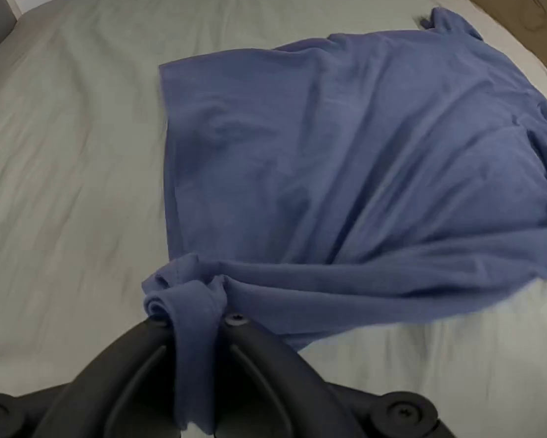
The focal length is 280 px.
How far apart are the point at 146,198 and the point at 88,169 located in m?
0.071

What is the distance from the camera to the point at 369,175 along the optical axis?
21.7 centimetres

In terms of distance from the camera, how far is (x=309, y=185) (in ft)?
0.676

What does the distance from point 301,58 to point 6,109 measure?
1.305ft

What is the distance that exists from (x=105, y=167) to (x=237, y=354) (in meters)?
0.209

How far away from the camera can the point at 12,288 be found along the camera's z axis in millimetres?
154

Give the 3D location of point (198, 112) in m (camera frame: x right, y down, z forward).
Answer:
(-0.064, -0.095, 0.232)

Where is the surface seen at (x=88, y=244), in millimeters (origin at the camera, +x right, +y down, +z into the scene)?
(-138, 23, 180)

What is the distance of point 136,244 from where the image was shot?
0.185m

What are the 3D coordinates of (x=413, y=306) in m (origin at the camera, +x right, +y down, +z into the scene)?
(0.097, 0.059, 0.174)

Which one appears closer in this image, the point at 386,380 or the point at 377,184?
the point at 386,380

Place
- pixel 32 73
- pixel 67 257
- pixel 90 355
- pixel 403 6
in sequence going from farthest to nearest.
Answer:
1. pixel 403 6
2. pixel 32 73
3. pixel 67 257
4. pixel 90 355

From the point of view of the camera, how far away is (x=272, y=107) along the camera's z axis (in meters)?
0.239

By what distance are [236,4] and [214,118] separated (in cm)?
29.7

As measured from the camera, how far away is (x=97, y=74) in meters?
0.270

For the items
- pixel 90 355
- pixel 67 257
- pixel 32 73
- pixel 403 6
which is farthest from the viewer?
pixel 403 6

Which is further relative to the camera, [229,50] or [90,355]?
[229,50]

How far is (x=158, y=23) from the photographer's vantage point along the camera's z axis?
0.332m

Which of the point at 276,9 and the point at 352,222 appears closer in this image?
the point at 352,222

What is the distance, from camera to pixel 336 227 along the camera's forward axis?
19.7 cm

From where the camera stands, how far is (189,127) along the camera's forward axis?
22.5 centimetres

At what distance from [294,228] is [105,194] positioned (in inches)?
5.97

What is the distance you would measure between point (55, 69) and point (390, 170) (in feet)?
1.466
